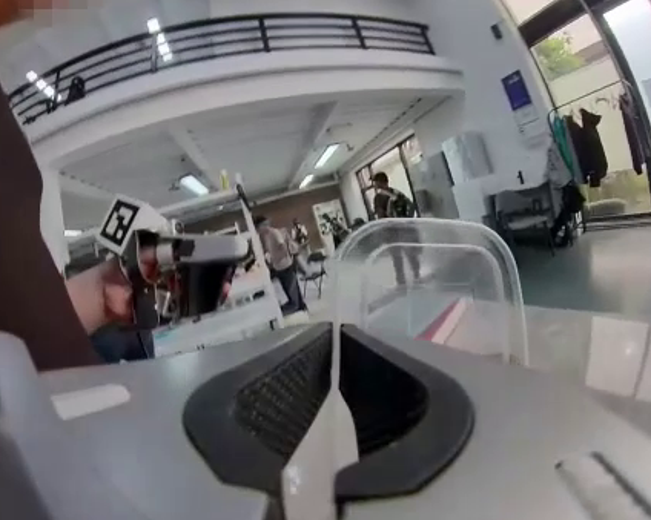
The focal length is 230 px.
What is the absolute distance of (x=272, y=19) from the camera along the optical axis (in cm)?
178.0

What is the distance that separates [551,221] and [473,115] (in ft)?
5.954

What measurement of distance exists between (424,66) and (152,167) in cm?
413.4

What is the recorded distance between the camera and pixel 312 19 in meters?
1.911

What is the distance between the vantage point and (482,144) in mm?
2564

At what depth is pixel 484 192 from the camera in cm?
253.5

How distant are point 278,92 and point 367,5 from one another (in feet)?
8.172

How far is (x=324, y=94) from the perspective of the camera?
194.8 centimetres

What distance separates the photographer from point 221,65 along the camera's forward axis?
5.073ft

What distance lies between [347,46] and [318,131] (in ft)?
4.266

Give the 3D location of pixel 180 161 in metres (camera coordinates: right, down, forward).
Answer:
(-2.236, -1.390, 2.970)

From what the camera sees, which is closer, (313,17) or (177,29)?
(177,29)

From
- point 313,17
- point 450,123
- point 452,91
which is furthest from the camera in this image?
point 450,123

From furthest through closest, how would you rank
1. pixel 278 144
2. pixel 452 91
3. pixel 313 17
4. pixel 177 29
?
1. pixel 278 144
2. pixel 452 91
3. pixel 313 17
4. pixel 177 29

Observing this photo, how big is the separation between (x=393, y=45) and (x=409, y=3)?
1378 mm

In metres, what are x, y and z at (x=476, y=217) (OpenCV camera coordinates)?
(2.050, -0.509, 2.732)

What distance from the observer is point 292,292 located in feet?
10.055

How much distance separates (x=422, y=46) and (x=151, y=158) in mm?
4363

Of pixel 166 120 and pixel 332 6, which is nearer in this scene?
pixel 166 120

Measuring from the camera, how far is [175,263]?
0.250 metres

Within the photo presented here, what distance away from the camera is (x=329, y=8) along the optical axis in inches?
79.20

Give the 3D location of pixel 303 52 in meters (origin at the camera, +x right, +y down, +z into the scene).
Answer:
(-0.256, -2.064, 1.737)

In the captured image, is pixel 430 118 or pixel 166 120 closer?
pixel 166 120
